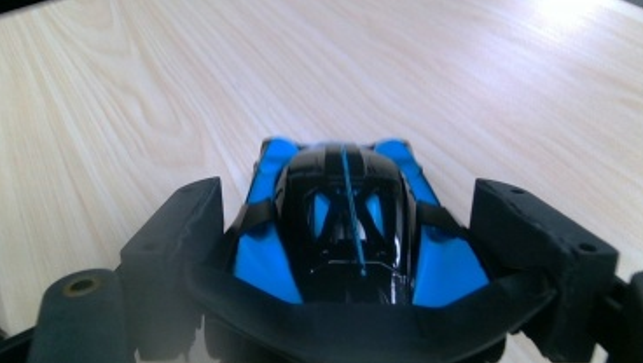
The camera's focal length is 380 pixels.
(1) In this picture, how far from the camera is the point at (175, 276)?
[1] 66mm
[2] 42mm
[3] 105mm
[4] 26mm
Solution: 1
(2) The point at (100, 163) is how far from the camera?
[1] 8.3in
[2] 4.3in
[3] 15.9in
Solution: 1
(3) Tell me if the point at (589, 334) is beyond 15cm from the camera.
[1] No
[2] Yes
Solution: 1
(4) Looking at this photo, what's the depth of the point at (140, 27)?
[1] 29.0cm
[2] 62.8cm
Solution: 1
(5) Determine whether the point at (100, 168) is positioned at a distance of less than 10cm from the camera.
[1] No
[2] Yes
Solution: 1
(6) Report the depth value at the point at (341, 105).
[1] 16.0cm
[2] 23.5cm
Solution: 2
